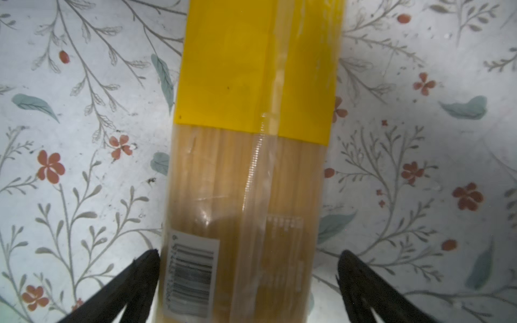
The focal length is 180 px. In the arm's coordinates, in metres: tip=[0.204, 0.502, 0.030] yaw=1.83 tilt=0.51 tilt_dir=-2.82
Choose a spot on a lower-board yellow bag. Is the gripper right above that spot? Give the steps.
Lower-board yellow bag: pixel (257, 85)
Where the gripper would land: (247, 260)
Offset right in the picture ≈ 0.006 m
Offset up in the picture ≈ 0.080 m
Picture right, in the arm's axes = (cos(yaw), sin(yaw)) = (cos(1.83), sin(1.83)) = (-0.256, 0.967)
Picture up, in the arm's axes = (-sin(yaw), cos(yaw)) = (-0.967, -0.256)
Move = offset right × picture right + offset up × picture up = 0.006 × (-0.256, 0.967) + 0.080 × (-0.967, -0.256) = (-0.079, -0.015) m
Goal = tip + move = (0.204, 0.502) + (-0.079, -0.015) = (0.125, 0.487) m
Length of the move = √((-0.079)² + (-0.015)²) = 0.080 m
Lined up (within 0.02 m)? 0.080 ≥ 0.02, so no
